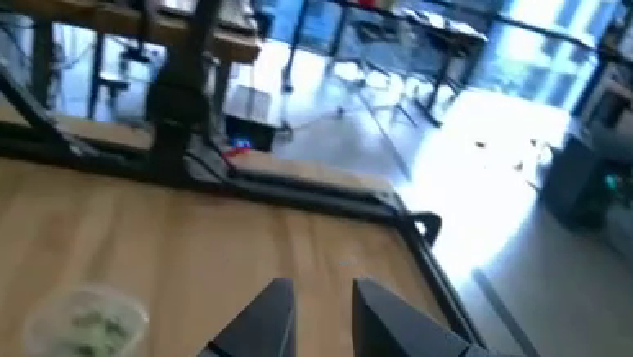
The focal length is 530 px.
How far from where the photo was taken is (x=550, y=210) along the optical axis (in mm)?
3724

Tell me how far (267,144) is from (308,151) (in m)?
1.231

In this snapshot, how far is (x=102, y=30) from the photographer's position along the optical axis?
5.237ft

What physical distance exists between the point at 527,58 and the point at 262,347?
5.353 metres

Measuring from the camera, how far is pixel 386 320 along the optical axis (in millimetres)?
85

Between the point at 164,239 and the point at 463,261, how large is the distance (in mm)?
2312

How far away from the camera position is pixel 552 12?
15.874 feet

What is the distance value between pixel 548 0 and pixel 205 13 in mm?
4809

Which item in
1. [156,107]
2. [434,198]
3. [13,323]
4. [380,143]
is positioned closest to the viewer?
[13,323]

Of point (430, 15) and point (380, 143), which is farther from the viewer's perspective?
point (430, 15)

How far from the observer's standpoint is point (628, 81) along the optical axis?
380.1 centimetres

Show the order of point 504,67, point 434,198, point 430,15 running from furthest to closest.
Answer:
point 504,67, point 430,15, point 434,198

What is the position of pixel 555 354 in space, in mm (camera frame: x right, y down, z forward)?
(994, 736, 2229)

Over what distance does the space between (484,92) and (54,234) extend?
491.1 centimetres

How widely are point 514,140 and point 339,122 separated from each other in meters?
1.621

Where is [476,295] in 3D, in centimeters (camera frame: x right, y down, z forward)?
(73.4, 54.1, 246.7)

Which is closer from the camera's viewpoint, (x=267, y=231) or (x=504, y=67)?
(x=267, y=231)

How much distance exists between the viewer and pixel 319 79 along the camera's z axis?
185.23 inches

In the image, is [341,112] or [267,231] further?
[341,112]

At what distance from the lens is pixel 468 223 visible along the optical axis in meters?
3.167

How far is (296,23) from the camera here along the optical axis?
14.754ft

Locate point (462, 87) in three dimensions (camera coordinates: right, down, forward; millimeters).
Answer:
(1313, -816, 5014)

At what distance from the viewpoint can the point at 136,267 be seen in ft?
1.884
